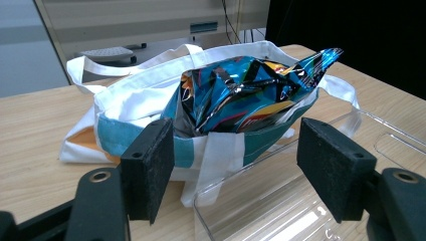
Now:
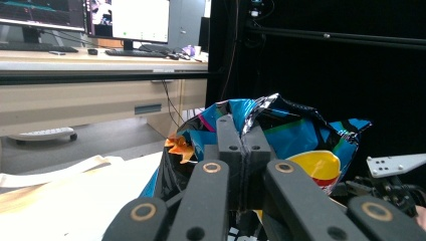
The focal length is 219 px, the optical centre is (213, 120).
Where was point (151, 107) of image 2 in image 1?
[207, 26]
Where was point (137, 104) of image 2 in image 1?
[193, 22]
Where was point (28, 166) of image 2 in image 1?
hidden
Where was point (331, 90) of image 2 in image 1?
out of view
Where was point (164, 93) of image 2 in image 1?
[221, 9]
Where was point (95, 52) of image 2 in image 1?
out of view
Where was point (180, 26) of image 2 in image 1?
out of view
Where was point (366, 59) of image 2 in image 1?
out of view
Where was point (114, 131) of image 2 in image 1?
hidden
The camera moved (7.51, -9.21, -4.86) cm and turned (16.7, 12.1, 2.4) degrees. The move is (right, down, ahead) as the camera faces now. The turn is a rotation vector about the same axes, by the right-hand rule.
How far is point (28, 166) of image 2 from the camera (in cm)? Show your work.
In image 1: hidden, so can't triangulate
Estimated depth: about 141.2 cm
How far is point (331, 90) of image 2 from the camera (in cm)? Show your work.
In image 1: out of view, so can't triangulate
Estimated depth: about 120.2 cm
